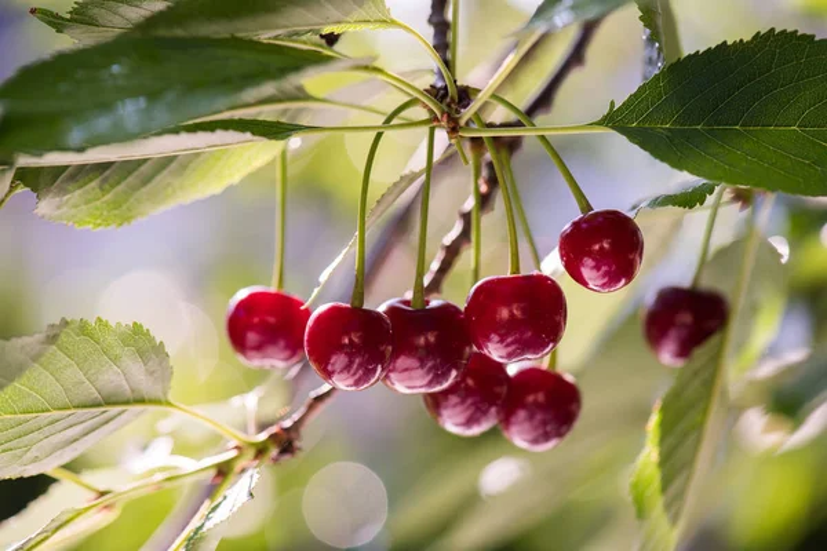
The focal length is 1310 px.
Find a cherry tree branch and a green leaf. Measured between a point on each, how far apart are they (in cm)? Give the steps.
Cherry tree branch: pixel (488, 171), depth ≈ 33.3 cm
Green leaf: pixel (139, 185), depth ≈ 30.6 cm
Offset in the image plane ≈ 8.3 cm
Depth offset = 33.3 − 30.6 = 2.7 cm
Straight-line distance = √(offset in the image plane² + depth offset²) = √(8.3² + 2.7²) = 8.7 cm
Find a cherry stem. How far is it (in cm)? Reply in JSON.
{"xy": [364, 211], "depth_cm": 28.0}
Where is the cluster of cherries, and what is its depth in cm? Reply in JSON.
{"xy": [476, 339], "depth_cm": 28.4}
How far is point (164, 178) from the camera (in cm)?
30.9
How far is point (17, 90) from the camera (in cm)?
21.6
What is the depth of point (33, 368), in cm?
28.4
